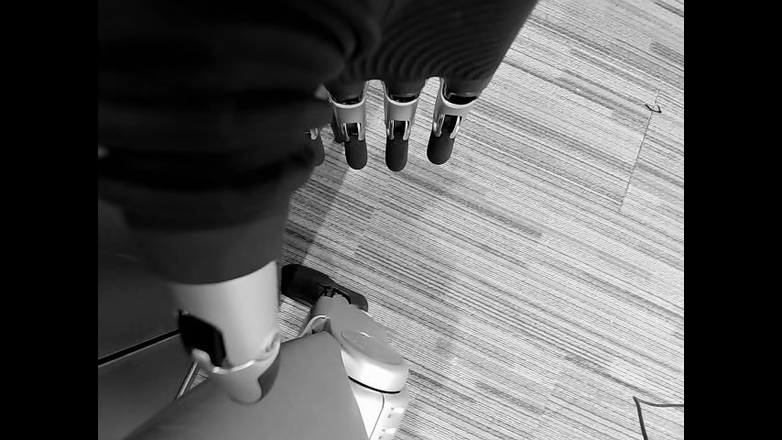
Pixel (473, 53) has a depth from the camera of 0.08 metres.
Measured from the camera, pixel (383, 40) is 0.07 metres away.
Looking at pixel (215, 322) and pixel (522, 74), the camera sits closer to pixel (215, 322).
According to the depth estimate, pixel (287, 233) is 0.56 metres from the camera.
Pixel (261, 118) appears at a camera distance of 0.06 metres.
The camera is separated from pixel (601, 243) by 0.56 metres.
